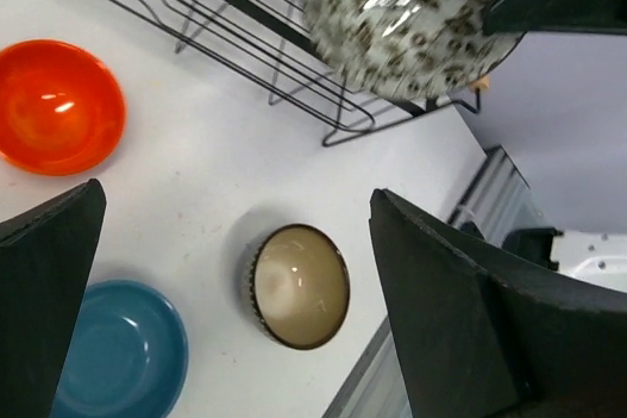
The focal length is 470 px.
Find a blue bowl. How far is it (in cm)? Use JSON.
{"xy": [125, 369], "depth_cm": 37.3}
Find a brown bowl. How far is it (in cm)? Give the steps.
Location: (299, 286)
Edge pixels: (270, 235), (329, 340)
Apparent span = √((329 - 270)² + (340 - 235)²) = 120 px
Actual span ≈ 11.1 cm
Distance = focal length · actual span / apparent span = 470 · 11.1 / 120 = 43.5 cm
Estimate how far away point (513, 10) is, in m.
0.215
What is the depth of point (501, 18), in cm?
21.6
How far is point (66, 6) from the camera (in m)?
0.446
